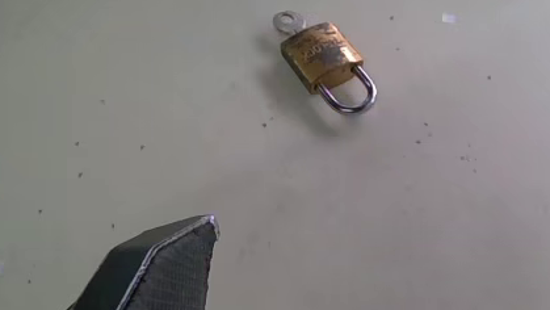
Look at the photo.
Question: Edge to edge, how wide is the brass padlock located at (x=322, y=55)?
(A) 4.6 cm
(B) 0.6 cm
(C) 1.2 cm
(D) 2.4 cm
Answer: (D)

